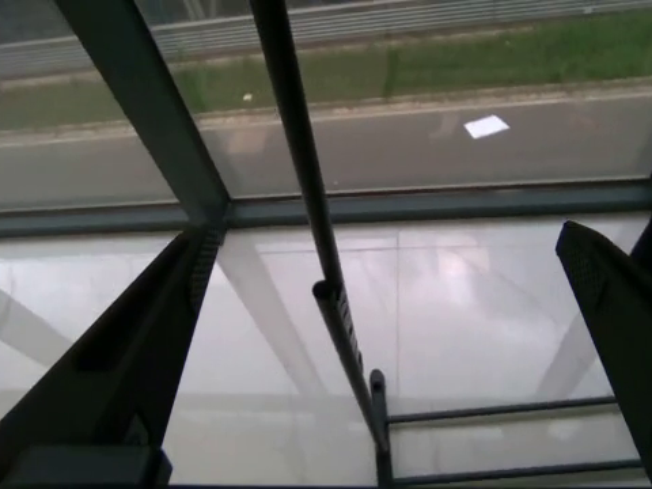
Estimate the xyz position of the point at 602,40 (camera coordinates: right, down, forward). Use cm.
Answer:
(65.6, -48.7, 101.2)

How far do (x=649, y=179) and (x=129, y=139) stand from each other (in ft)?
5.216

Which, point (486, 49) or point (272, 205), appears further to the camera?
point (272, 205)

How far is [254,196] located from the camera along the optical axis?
1.568m

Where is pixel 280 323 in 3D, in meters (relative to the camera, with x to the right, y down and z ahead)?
(-0.136, 0.238, 1.323)

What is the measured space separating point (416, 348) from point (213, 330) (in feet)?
1.981

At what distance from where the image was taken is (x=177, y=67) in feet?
3.860

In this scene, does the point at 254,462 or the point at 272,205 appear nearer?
the point at 254,462

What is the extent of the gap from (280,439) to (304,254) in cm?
57.4

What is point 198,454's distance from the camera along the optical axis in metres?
1.136

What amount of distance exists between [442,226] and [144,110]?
0.927 metres

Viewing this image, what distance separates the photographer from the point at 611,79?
1.091 metres

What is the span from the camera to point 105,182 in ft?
5.127

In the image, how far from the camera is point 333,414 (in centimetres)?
113.9

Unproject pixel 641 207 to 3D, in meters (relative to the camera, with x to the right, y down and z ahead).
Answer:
(0.930, -0.110, 1.249)

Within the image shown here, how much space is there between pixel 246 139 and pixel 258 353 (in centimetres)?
64.0

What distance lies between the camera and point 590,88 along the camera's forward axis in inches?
43.67

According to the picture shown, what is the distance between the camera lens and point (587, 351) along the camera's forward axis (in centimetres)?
111.3

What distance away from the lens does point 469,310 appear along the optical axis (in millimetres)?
1237

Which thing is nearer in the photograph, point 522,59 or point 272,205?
point 522,59

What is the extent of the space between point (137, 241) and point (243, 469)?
35.87 inches
